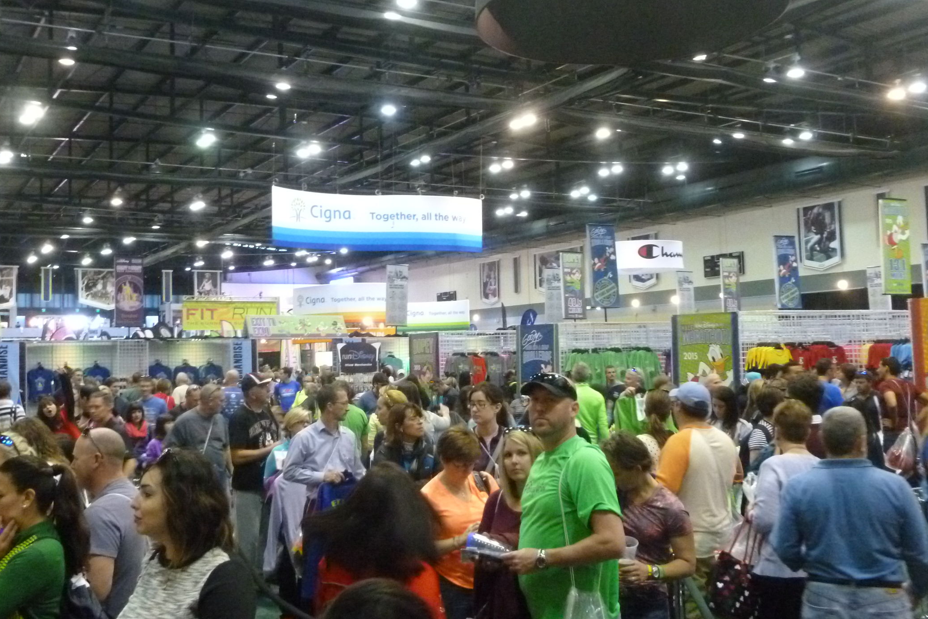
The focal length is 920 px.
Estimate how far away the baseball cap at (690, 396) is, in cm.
513.0
